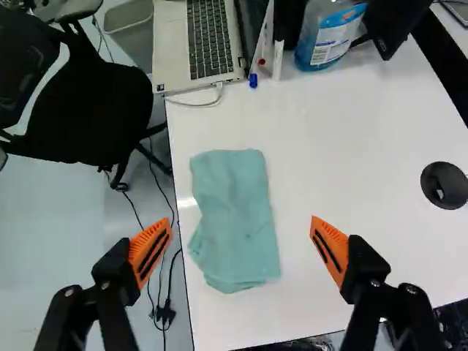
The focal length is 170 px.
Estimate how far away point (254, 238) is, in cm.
29.6
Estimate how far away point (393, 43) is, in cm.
29.5
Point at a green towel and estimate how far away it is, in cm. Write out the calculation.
Location: (235, 226)
Edge pixels: (219, 150), (239, 290)
Size in pixels = sqrt((239 - 219)^2 + (290 - 150)^2) = 141 px
Physical size ≈ 24.3 cm
Depth = focal length * physical size / size in pixels = 170 * 24.3 / 141 = 29.3 cm
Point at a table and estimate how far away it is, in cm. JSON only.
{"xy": [351, 131], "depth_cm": 34.4}
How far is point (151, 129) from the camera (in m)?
1.15
